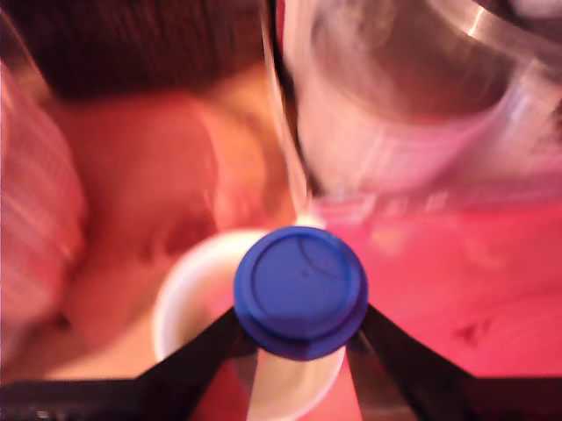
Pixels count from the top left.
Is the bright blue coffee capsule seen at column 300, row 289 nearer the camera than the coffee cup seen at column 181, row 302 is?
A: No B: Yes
B
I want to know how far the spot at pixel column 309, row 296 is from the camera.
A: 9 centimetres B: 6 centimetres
A
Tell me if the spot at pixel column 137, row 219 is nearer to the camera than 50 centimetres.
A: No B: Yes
B
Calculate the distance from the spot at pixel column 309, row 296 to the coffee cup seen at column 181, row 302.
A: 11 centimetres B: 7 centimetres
A
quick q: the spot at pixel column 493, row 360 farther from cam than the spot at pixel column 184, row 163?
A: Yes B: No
B
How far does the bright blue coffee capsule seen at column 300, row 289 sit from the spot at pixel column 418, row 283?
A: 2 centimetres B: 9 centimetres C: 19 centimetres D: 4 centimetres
C
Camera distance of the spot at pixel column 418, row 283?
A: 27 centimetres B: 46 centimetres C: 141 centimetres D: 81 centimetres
A
